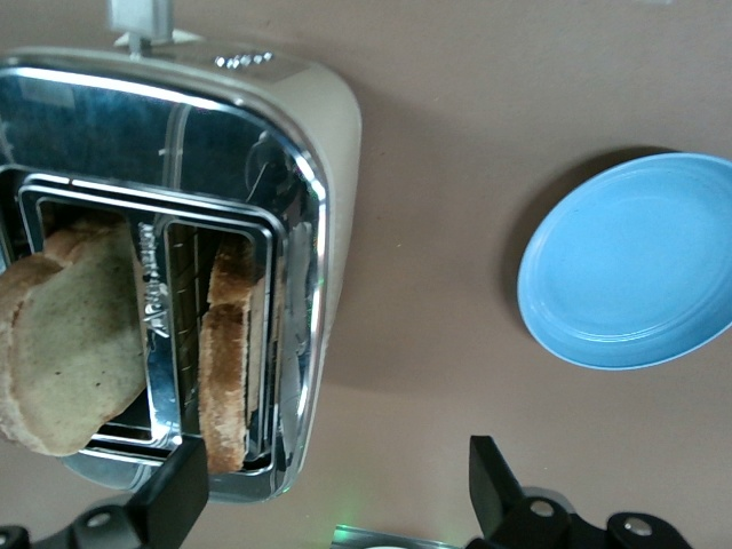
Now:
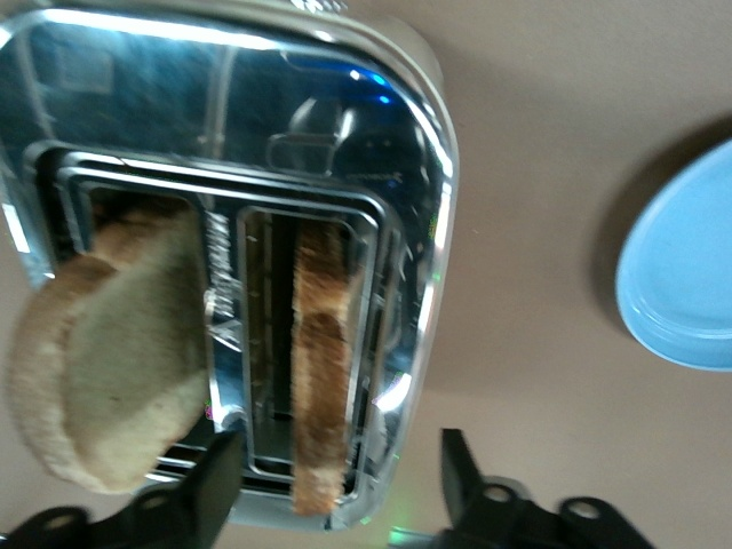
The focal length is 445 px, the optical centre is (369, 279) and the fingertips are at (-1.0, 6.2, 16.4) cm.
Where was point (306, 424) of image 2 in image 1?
[209, 388]
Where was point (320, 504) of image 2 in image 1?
[226, 459]
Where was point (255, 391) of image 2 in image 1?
[185, 374]
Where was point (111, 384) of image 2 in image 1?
[54, 361]
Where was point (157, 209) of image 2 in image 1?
[100, 220]
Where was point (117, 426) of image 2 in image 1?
[58, 396]
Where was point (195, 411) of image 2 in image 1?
[130, 392]
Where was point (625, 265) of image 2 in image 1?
[523, 275]
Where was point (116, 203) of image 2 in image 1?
[63, 213]
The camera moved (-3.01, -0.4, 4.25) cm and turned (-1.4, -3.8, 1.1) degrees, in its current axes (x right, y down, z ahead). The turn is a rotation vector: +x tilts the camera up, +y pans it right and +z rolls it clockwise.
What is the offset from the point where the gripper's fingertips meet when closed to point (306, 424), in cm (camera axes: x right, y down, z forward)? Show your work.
Same point in image 1: (209, 388)
Lens distortion: small
Corrected for the turn = (209, 388) rotated by (1.4, 3.8, -1.1) degrees = (244, 377)
Shift in x = 244 - 306 = -62 px
Pixels from centre = 244 - 369 = -125 px
Depth = (focal length * move right - pixels from centre * move ahead) / shift = (445 * (-3.01) - (-125) * 4.25) / (-62) = (-1339.45 - (-531.25)) / (-62) = -808.2 / (-62) = 13.0 cm
Right of the camera = (x - centre x) * depth / focal length = (306 - 369) * 13.0 / 445 = -1.8 cm
Down from the camera = (y - centre y) * depth / focal length = (424 - 279) * 13.0 / 445 = 4.2 cm
From the fingertips = (right, down, depth) - fingertips = (-1.8, 4.2, 13.0) - (-1.0, 6.2, 16.4) = (-0.8, -2.0, -3.4) cm
Is that point where the fingertips would close? no
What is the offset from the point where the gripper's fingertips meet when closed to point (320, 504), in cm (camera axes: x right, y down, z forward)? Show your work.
Same point in image 1: (226, 459)
Lens distortion: small
Corrected for the turn = (226, 459) rotated by (1.4, 3.8, -1.1) degrees = (262, 446)
Shift in x = 262 - 320 = -58 px
Pixels from centre = 262 - 369 = -107 px
Depth = (focal length * move right - pixels from centre * move ahead) / shift = (445 * (-3.01) - (-107) * 4.25) / (-58) = (-1339.45 - (-454.75)) / (-58) = -884.7 / (-58) = 15.3 cm
Right of the camera = (x - centre x) * depth / focal length = (320 - 369) * 15.3 / 445 = -1.7 cm
Down from the camera = (y - centre y) * depth / focal length = (504 - 279) * 15.3 / 445 = 7.7 cm
From the fingertips = (right, down, depth) - fingertips = (-1.7, 7.7, 15.3) - (-1.0, 6.2, 16.4) = (-0.7, 1.5, -1.1) cm
Is that point where the fingertips would close? maybe
